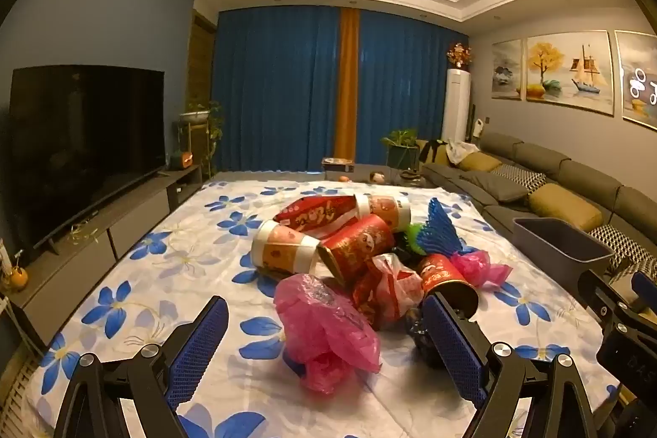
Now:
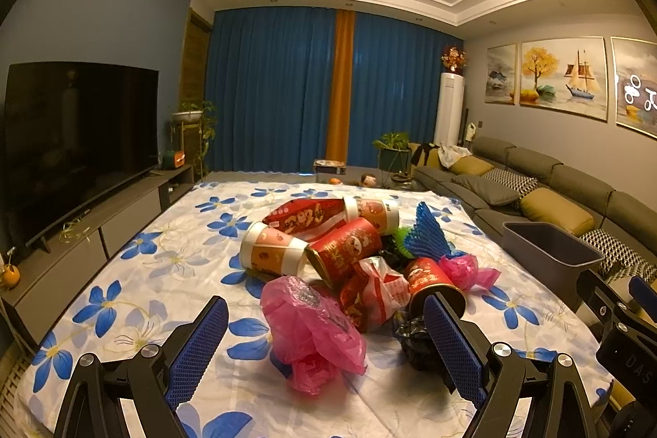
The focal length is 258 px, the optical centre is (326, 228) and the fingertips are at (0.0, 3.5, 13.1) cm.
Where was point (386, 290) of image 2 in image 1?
[400, 287]
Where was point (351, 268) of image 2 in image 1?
[363, 265]
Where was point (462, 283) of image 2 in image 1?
[474, 279]
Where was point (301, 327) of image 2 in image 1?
[315, 325]
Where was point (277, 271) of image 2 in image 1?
[289, 270]
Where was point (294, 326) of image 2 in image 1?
[308, 324]
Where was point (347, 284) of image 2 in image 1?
[360, 282]
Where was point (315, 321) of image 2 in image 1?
[329, 319]
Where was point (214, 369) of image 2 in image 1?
[226, 369]
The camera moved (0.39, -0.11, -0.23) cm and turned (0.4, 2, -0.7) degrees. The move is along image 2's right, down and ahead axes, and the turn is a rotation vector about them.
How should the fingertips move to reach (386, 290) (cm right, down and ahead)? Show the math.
Same point in image 1: (400, 287)
Lens distortion: small
Without the rotation = (400, 287) rotated by (-0.4, -2, 0.7) degrees = (390, 289)
Disparity in x = 390 − 386 = 4 px, too small to triangulate
Estimated depth ≈ 25.8 cm
Right of the camera ≈ 6.3 cm
Down from the camera ≈ 6.4 cm
From the fingertips = (right, down, depth) − fingertips = (6.3, 6.4, 25.8) − (0.0, 3.5, 13.1) = (6.3, 2.9, 12.7) cm
Is that point where the fingertips would close? no
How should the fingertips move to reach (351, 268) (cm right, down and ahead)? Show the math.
Same point in image 1: (363, 265)
Lens distortion: small
Without the rotation = (363, 265) rotated by (-0.4, -2, 0.7) degrees = (353, 267)
Disparity in x = 353 − 351 = 2 px, too small to triangulate
Estimated depth ≈ 31.2 cm
Right of the camera = (x − centre x) × depth ÷ focal length = (351 − 326) × 31.2 ÷ 258 = 3.0 cm
Down from the camera = (y − centre y) × depth ÷ focal length = (268 − 228) × 31.2 ÷ 258 = 4.8 cm
From the fingertips = (right, down, depth) − fingertips = (3.0, 4.8, 31.2) − (0.0, 3.5, 13.1) = (3.0, 1.3, 18.1) cm
Is that point where the fingertips would close? no
